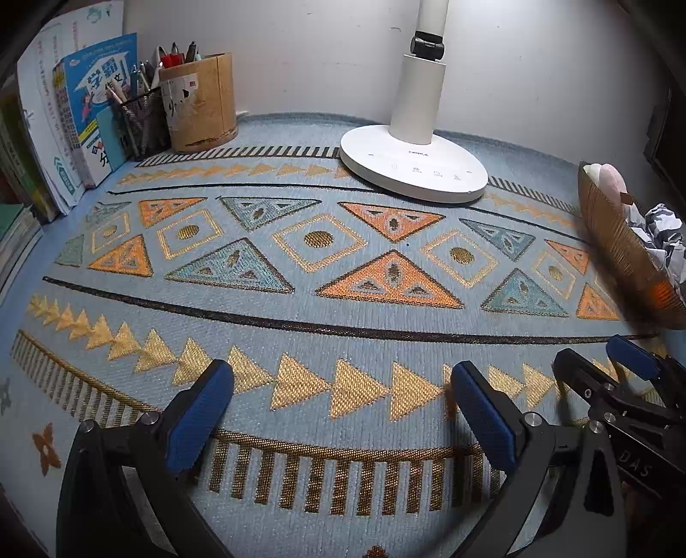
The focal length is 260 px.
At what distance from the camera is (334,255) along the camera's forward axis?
6.42 inches

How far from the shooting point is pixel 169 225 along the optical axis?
17.4cm

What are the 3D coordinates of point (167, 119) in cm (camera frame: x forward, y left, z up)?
(22.2, 21.1, 20.4)

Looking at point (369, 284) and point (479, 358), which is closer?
point (479, 358)

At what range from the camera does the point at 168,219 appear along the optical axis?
180 mm

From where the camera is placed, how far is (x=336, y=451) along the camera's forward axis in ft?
0.31

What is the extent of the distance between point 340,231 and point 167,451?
0.518ft

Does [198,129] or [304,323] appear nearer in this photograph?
[304,323]

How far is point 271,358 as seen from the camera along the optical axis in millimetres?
120

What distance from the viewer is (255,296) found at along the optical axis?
5.55 inches

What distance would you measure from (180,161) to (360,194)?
8.71 inches

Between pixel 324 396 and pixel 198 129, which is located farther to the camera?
pixel 198 129

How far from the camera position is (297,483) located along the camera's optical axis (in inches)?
3.36

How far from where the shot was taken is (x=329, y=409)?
0.351 ft

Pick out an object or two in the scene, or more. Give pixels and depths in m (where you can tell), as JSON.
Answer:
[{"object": "blue woven mat", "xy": [343, 266], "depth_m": 0.157}, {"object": "plain white wall", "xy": [322, 52]}]

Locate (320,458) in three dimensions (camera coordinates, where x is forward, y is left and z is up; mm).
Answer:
(93, 8, -71)

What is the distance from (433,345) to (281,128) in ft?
1.03

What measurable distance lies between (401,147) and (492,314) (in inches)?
7.50
